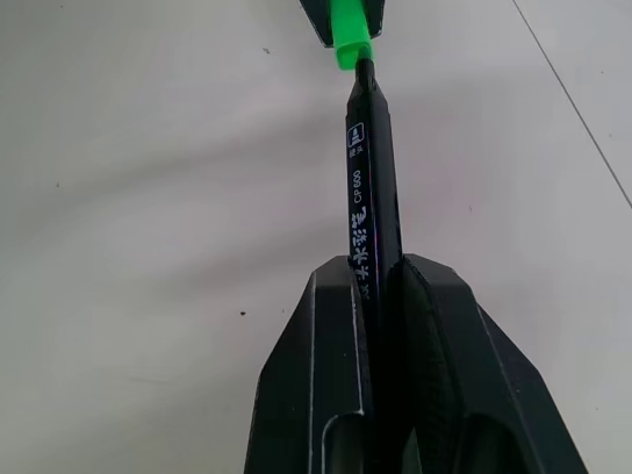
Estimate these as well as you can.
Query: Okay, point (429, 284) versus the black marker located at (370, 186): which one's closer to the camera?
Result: I'd say point (429, 284).
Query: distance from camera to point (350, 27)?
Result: Roughly 12.3 cm.
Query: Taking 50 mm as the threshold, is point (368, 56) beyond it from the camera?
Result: yes
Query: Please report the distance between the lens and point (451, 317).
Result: It's roughly 6.8 cm from the lens.
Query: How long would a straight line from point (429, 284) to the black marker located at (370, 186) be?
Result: Roughly 3.2 cm in a straight line.
